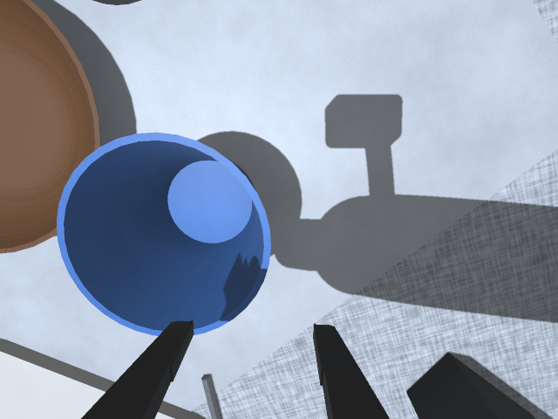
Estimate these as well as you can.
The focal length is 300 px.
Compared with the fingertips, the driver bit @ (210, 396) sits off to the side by 45 millimetres left.
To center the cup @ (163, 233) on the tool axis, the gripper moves 65 millimetres left and 9 millimetres up.
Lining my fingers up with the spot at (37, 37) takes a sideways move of 129 millimetres left.
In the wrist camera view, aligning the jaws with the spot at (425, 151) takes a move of 103 millimetres right and 60 millimetres up.
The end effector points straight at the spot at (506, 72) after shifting 148 millimetres right and 107 millimetres up.
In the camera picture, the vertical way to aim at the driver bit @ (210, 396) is down.
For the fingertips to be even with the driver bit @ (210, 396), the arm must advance 96 millimetres.
